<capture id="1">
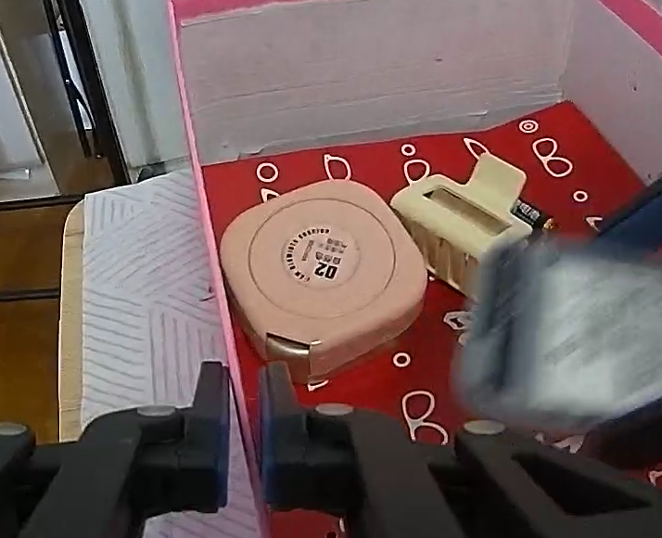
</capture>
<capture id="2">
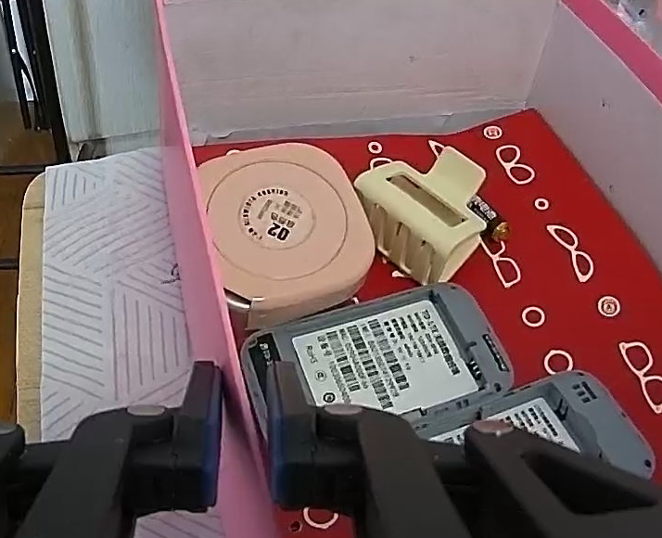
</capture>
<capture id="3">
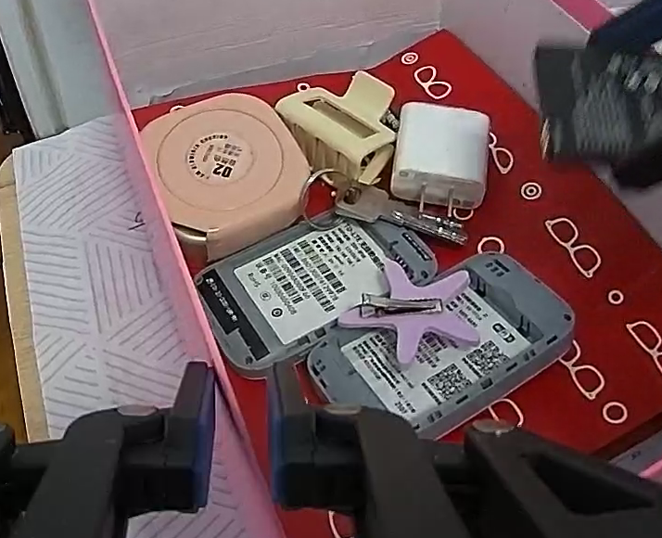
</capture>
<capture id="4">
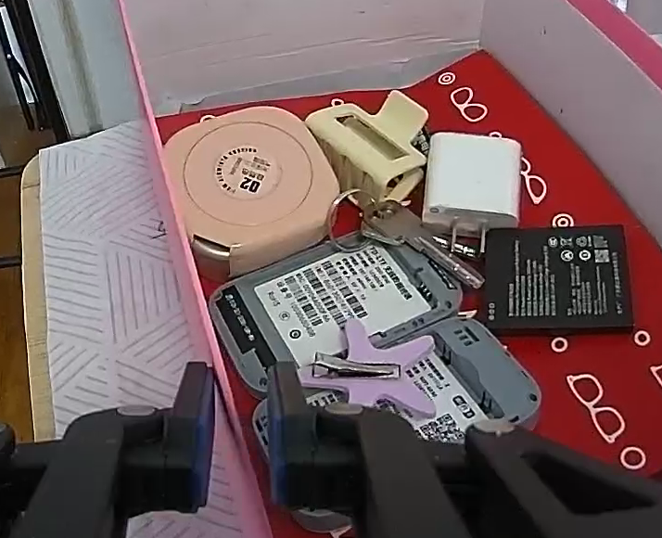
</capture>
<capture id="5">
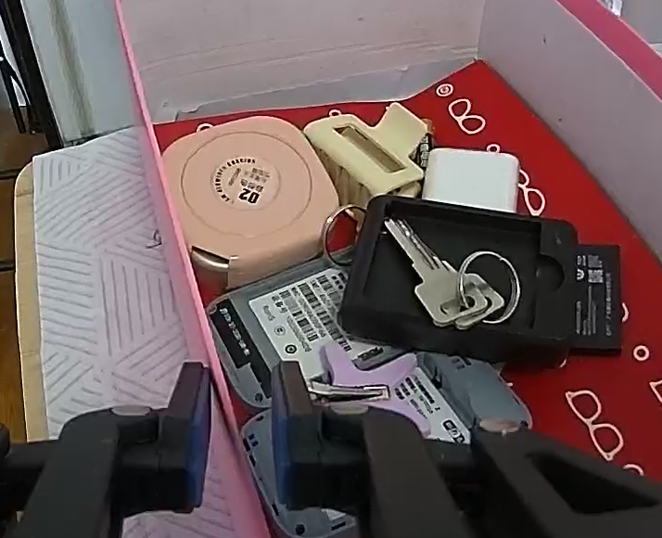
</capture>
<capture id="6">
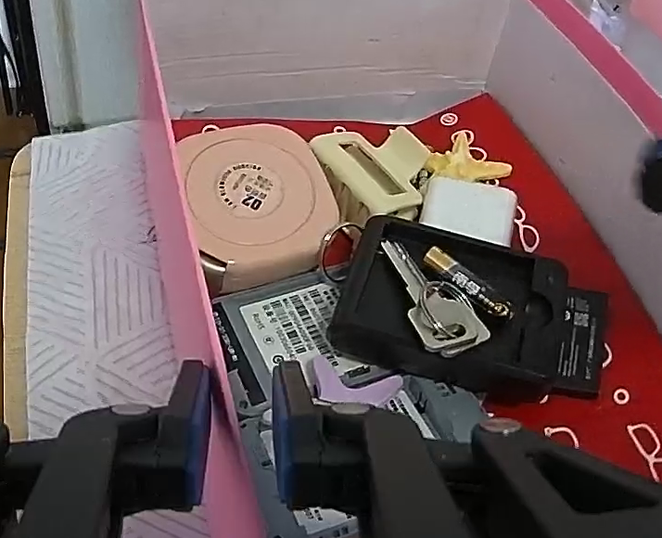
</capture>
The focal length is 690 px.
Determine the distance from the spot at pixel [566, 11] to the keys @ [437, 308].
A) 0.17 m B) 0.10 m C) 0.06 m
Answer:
A)
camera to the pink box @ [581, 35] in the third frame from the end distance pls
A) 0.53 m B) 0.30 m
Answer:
B)
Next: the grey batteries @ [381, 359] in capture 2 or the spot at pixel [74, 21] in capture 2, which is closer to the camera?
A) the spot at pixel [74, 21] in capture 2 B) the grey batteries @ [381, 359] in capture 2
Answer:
B)
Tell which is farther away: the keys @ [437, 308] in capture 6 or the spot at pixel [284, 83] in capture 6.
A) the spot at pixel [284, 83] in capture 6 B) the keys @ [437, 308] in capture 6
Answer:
A)
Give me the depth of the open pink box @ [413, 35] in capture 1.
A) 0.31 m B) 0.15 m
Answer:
A)
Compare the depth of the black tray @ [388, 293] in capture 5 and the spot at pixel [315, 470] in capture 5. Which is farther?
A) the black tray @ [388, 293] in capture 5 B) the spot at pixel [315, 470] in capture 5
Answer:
A)
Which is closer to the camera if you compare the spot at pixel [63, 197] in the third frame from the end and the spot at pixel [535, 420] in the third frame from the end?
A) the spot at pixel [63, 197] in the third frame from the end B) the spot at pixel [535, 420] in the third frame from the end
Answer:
B)
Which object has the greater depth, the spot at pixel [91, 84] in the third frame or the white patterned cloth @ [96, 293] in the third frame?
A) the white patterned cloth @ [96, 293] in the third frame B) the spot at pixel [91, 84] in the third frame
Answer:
B)
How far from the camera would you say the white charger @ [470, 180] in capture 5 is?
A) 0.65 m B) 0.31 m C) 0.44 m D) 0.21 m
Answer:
B)
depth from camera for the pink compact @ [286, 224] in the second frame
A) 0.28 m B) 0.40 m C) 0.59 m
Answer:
A)
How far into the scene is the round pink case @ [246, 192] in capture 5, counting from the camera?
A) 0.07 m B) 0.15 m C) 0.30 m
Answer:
C)
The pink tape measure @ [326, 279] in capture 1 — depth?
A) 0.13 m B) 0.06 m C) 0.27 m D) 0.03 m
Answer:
C)
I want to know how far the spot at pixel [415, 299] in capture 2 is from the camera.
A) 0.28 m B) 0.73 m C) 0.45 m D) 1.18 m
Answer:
A)
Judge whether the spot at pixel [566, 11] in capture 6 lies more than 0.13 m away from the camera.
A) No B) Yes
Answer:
B)
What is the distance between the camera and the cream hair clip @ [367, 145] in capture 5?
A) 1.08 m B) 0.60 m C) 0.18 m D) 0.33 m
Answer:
D)
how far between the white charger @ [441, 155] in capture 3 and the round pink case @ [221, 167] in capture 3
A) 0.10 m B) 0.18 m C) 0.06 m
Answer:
A)
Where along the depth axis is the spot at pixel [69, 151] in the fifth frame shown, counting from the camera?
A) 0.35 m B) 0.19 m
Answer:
A)
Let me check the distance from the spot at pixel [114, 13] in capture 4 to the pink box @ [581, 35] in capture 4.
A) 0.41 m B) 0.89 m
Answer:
B)
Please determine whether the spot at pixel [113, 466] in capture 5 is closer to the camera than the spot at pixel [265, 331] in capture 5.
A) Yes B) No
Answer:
A)
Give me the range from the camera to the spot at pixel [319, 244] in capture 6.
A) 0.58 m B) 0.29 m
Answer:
B)
